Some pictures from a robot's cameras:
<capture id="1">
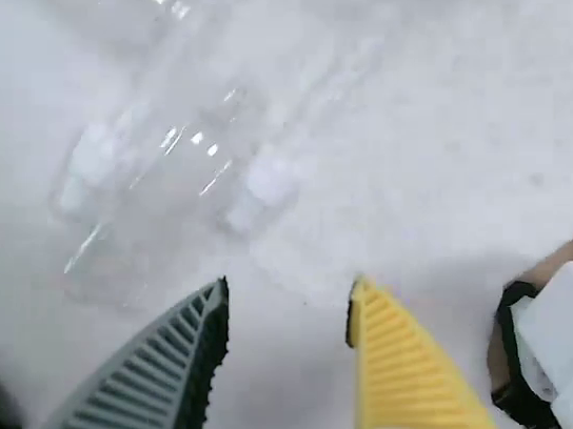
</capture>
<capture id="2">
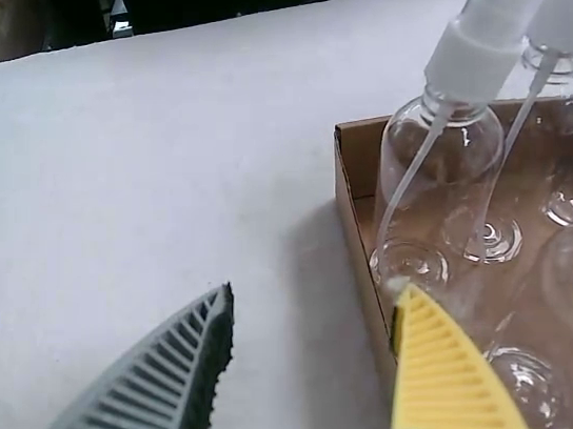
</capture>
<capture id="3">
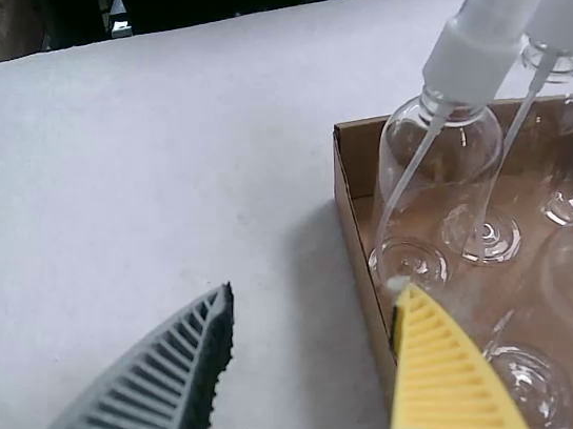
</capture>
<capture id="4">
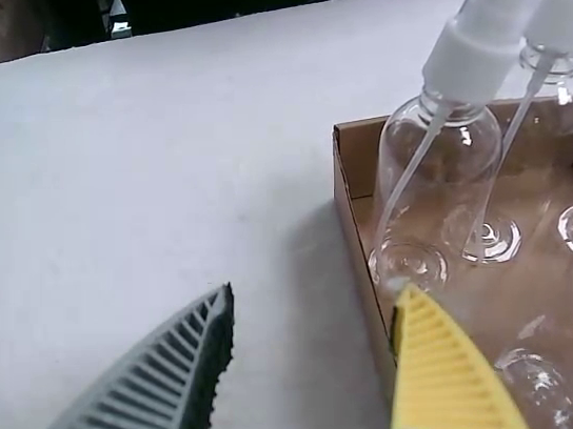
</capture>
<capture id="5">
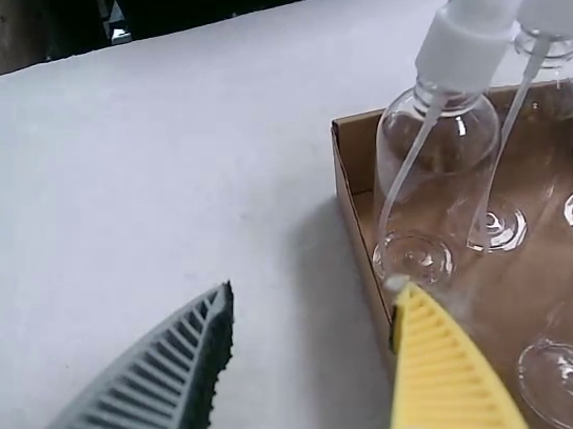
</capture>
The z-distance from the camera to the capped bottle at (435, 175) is 18.3 cm.
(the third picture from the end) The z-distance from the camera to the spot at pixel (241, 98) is 34.0 cm.
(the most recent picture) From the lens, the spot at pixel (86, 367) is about 21.8 cm away.
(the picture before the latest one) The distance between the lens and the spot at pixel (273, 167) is 29.1 cm.
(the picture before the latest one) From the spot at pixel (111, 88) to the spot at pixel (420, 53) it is 23.4 cm.
